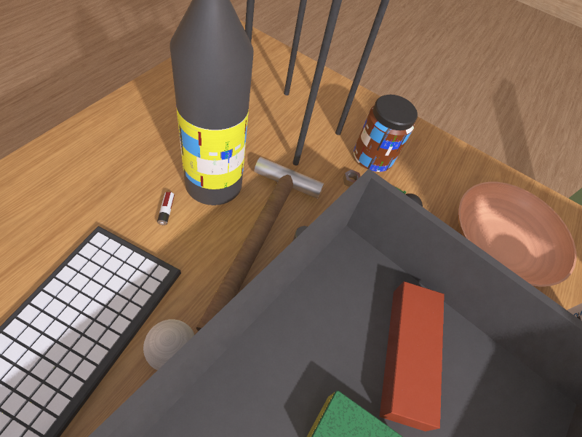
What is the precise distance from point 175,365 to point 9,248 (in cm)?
31.6

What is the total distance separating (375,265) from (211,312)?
245mm

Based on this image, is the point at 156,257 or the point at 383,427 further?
the point at 156,257

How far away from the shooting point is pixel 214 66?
389mm

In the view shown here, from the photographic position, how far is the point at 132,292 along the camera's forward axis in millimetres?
474

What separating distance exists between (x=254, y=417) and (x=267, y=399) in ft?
0.076

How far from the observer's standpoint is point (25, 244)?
503mm

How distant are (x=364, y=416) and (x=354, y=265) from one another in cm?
20.5

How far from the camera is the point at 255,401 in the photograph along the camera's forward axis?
1.452 ft

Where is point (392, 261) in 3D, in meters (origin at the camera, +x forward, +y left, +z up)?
(0.575, -0.151, -0.064)

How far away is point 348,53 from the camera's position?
2282 millimetres

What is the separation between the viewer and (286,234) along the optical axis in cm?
57.5

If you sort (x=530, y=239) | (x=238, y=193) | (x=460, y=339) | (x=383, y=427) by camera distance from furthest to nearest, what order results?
1. (x=530, y=239)
2. (x=238, y=193)
3. (x=460, y=339)
4. (x=383, y=427)

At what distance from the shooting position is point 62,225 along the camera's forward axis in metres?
0.526

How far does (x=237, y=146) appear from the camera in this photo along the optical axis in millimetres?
501

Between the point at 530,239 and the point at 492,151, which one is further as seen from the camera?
the point at 492,151

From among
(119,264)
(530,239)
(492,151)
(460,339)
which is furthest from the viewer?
(492,151)

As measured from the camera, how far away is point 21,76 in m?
1.765

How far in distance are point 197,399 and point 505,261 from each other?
1.623 feet

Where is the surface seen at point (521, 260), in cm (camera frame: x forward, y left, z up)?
(61.4, -36.5, -6.6)

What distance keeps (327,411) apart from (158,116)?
1.730 feet

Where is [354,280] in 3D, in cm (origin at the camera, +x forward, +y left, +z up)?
(54.8, -9.0, -8.7)
